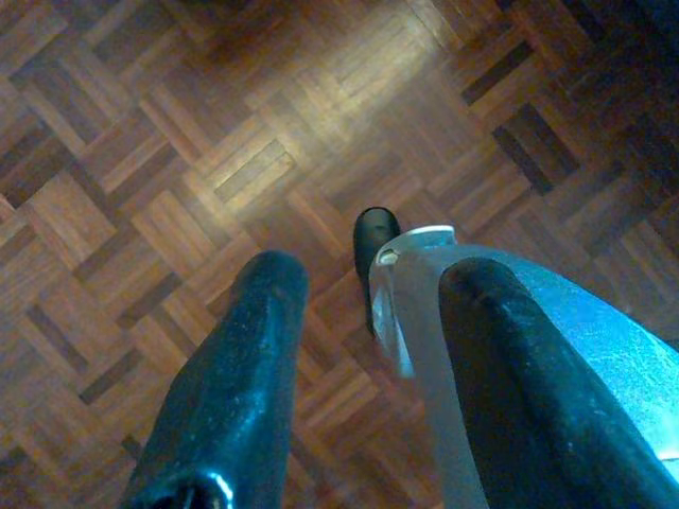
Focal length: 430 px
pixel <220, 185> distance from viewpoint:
63 centimetres
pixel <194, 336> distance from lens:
65 centimetres
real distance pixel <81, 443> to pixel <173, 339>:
23 centimetres
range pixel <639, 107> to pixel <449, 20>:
31 centimetres
